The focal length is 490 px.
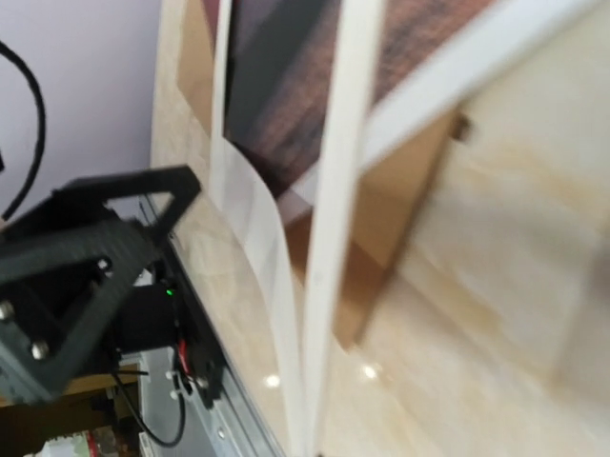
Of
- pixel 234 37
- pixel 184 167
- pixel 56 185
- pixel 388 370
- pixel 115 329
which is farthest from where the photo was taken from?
pixel 56 185

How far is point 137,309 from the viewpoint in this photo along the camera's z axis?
16.63 inches

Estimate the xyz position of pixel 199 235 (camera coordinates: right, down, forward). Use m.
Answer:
(-0.084, 0.005, 0.403)

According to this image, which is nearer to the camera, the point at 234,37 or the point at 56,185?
the point at 234,37

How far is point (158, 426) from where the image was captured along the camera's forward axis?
673 mm

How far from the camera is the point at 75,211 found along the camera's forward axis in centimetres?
24.1

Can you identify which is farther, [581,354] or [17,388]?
[17,388]

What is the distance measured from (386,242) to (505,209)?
0.178ft

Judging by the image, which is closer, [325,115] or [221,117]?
[325,115]

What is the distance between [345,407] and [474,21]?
17.8cm

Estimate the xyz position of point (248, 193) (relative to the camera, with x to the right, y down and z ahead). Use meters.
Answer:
(-0.032, -0.022, 0.294)

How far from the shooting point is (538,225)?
128mm

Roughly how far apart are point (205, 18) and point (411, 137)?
23.4 centimetres

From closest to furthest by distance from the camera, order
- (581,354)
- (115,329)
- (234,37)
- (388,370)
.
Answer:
(581,354) → (388,370) → (234,37) → (115,329)

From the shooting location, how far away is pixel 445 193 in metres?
0.159

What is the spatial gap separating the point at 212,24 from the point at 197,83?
0.053 m

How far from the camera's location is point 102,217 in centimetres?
24.2

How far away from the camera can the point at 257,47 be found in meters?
0.262

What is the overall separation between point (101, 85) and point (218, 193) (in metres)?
0.261

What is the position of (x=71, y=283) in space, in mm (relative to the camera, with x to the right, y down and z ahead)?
(-114, 27, 228)

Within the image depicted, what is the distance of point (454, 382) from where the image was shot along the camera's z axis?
6.42 inches

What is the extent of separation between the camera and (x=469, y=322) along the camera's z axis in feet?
0.507
